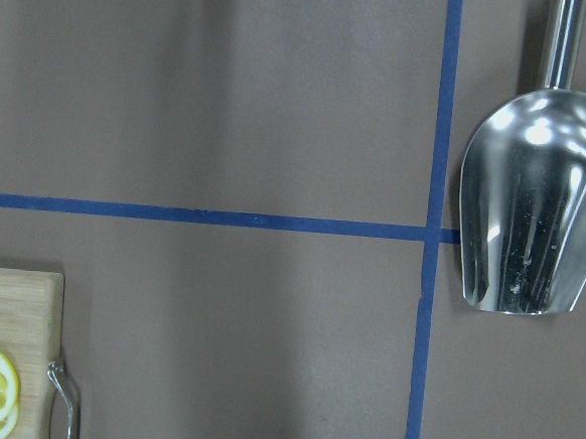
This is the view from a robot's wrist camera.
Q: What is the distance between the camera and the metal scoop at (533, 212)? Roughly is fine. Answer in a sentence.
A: Along the camera's viewing axis, the metal scoop at (533, 212) is 30 centimeters out.
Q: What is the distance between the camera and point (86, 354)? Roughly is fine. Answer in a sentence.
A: Along the camera's viewing axis, point (86, 354) is 35 centimeters out.
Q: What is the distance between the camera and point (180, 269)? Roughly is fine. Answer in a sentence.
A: Along the camera's viewing axis, point (180, 269) is 34 centimeters out.
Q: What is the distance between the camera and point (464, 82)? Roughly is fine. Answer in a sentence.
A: Along the camera's viewing axis, point (464, 82) is 32 centimeters out.
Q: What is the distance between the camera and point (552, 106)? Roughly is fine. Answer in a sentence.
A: Along the camera's viewing axis, point (552, 106) is 28 centimeters out.
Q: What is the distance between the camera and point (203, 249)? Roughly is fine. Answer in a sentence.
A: Along the camera's viewing axis, point (203, 249) is 34 centimeters out.
